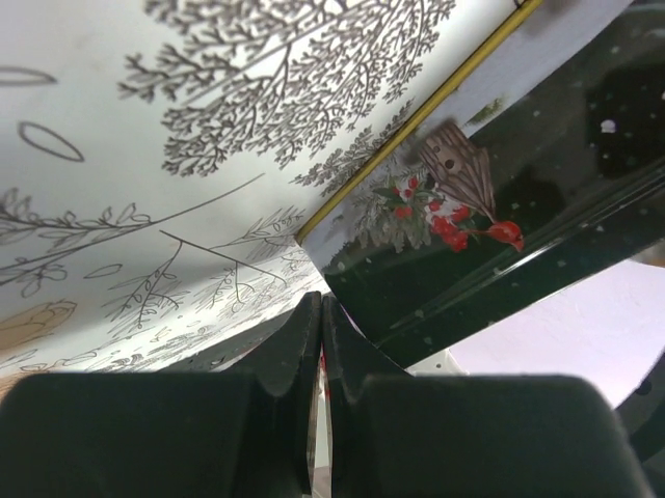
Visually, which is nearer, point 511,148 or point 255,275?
point 511,148

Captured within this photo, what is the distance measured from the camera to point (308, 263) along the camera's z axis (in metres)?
0.199

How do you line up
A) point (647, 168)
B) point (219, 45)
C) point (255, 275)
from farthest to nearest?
1. point (255, 275)
2. point (647, 168)
3. point (219, 45)

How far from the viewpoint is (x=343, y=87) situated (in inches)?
2.78

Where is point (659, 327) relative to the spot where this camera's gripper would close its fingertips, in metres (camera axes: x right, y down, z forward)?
(0.609, 0.117, 0.581)

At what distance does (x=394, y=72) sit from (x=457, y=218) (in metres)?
0.040

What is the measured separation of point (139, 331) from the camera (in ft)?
0.422

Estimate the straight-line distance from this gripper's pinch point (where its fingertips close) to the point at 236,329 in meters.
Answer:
0.121

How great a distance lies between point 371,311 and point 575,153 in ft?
0.218

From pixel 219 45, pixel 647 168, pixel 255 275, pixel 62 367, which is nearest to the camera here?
pixel 219 45

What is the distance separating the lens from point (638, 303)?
2.431ft

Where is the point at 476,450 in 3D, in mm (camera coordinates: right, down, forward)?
(11, 14, 30)

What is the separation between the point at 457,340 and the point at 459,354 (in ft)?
2.760

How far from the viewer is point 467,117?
95 mm

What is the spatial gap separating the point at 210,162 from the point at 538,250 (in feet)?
0.238

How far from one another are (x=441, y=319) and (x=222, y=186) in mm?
67

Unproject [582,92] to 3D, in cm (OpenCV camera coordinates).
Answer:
(5.2, -3.2, 8.0)

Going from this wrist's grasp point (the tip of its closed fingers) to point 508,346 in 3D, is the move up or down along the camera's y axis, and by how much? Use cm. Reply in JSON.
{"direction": "down", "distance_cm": 17.6}

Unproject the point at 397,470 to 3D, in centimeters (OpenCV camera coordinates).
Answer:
(0.5, 1.6, 2.9)

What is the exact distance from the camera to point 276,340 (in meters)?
0.097

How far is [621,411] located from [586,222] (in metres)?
0.183

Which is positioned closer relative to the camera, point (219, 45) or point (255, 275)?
point (219, 45)

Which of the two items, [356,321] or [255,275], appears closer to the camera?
[356,321]

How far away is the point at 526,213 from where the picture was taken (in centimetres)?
9.1

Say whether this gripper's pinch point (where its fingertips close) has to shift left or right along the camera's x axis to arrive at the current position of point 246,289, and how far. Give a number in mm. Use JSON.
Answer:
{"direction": "left", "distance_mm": 31}

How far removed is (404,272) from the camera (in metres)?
0.113

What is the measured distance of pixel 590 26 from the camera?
77mm
